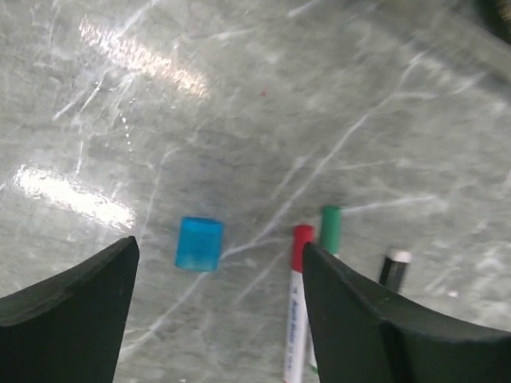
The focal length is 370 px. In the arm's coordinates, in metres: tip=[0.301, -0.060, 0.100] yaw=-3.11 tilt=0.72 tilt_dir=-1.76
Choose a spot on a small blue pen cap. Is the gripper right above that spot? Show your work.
Small blue pen cap: at (198, 243)
Going straight down, the gripper lands at: (201, 208)
Offset right in the image ≈ -0.003 m
Offset up in the image ≈ -0.020 m
Image right, in the arm's axes = (cos(yaw), sin(yaw)) = (cos(-3.11), sin(-3.11)) = (-1.000, -0.032)
Image up, in the arm's axes = (-sin(yaw), cos(yaw)) = (0.032, -1.000)
Move = offset right × image right + offset up × image up = -0.003 × (-1.000, -0.032) + (-0.020) × (0.032, -1.000) = (0.002, 0.020) m
Goal = tip + move = (0.301, -0.060) + (0.002, 0.020) = (0.303, -0.040) m
Length of the move = √(0.002² + 0.020²) = 0.02010 m
Lined up (within 0.02 m)? 0.02010 ≥ 0.02, so no
